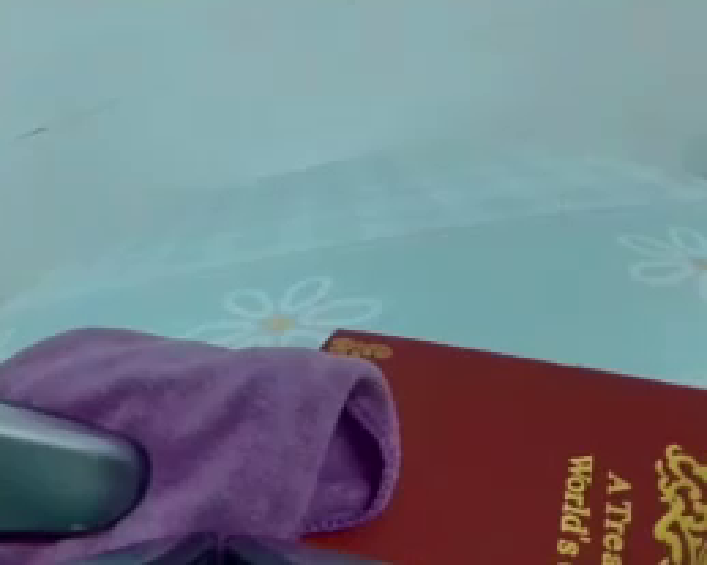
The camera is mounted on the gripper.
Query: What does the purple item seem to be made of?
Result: It seems to be made of soft, fuzzy fabric, like microfiber.
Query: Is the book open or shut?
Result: Shut.
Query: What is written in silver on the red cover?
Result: The lettering is gold, not silver.
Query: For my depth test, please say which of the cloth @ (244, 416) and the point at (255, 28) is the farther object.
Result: point at (255, 28)
